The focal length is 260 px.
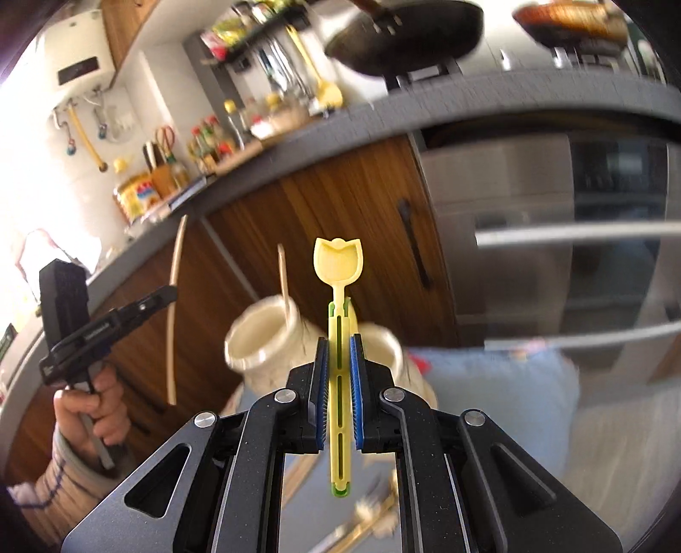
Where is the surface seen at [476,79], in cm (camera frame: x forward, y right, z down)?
(17.5, 13.5, -20.0)

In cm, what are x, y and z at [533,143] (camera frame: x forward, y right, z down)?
(20.9, 22.0, -15.8)

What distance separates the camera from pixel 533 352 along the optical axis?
0.241 m

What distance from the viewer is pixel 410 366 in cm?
20.2

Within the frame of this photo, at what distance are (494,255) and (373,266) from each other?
19.7 cm

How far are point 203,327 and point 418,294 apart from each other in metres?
0.455

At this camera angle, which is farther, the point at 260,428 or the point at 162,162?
the point at 162,162

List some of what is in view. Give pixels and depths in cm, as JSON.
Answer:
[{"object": "blue cloth", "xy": [490, 383], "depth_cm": 23.2}, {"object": "oven", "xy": [553, 213], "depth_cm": 24.5}, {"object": "yellow tulip-shaped spoon", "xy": [339, 264], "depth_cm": 13.4}, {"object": "cream ceramic holder", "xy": [260, 353], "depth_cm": 19.8}]

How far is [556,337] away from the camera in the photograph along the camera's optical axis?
349 mm

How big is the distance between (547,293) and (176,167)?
110.3cm

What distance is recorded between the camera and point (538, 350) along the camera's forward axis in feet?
0.784

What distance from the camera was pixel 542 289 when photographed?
0.318 m

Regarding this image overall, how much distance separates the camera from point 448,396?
0.245 metres

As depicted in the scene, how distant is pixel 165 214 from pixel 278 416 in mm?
528

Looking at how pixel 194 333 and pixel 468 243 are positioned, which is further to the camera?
pixel 194 333

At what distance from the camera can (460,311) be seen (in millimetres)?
419

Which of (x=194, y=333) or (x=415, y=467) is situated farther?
(x=194, y=333)

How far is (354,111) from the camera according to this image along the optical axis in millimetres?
253
